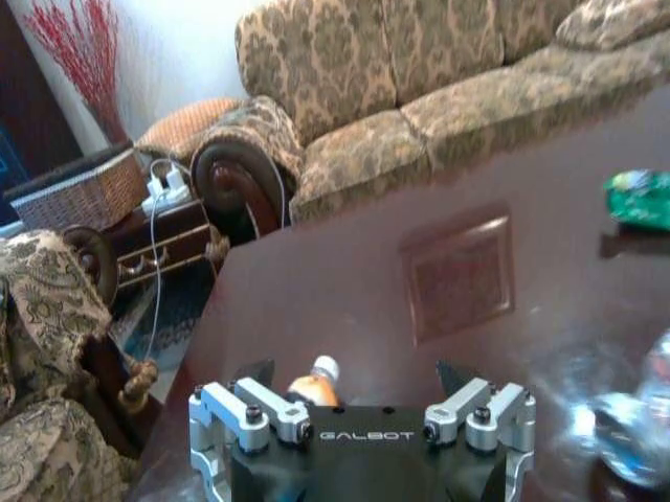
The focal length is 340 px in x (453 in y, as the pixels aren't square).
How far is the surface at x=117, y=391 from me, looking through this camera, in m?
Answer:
It's roughly 0.926 m from the lens.
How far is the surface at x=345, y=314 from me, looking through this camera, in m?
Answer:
It's roughly 0.556 m from the lens.
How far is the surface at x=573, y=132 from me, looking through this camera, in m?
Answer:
It's roughly 0.775 m from the lens.
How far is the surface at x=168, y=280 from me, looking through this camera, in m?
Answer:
It's roughly 1.548 m from the lens.
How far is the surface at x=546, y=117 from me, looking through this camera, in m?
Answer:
It's roughly 1.144 m from the lens.
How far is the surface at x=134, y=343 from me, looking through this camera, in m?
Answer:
It's roughly 1.753 m from the lens.
